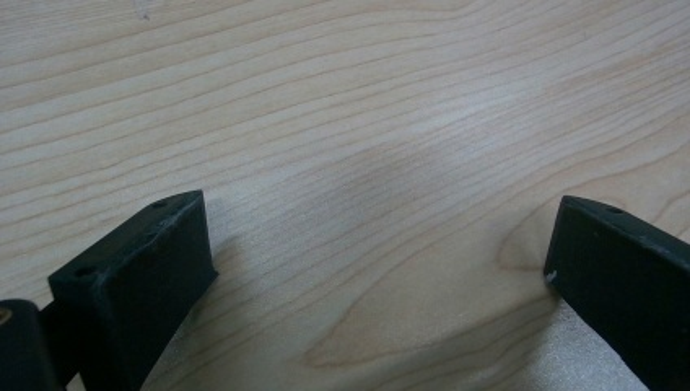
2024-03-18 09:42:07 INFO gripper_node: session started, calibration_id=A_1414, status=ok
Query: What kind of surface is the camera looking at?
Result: It is a light surface with a wood-grain pattern.
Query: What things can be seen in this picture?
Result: Two black gripper fingers and a bare wood-grain surface.
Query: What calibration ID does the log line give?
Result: A_1414
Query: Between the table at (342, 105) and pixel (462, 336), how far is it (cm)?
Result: 8.7
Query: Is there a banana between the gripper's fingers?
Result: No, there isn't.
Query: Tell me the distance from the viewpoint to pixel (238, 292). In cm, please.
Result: 10.4
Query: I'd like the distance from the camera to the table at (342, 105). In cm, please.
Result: 13.1
